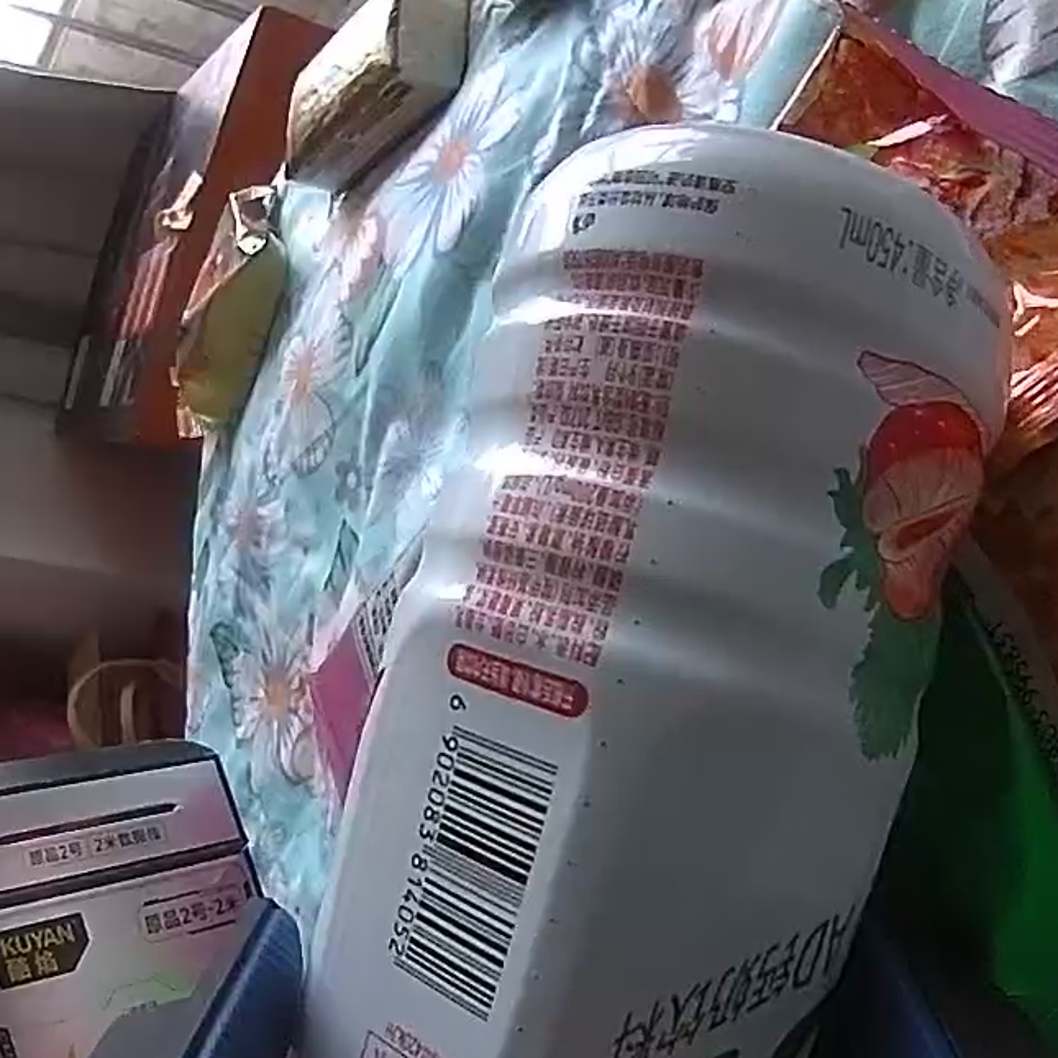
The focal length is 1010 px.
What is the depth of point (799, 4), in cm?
16.5
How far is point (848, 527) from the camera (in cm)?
9.4
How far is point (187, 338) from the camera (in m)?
0.379
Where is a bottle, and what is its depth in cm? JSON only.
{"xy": [638, 738], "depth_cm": 9.2}
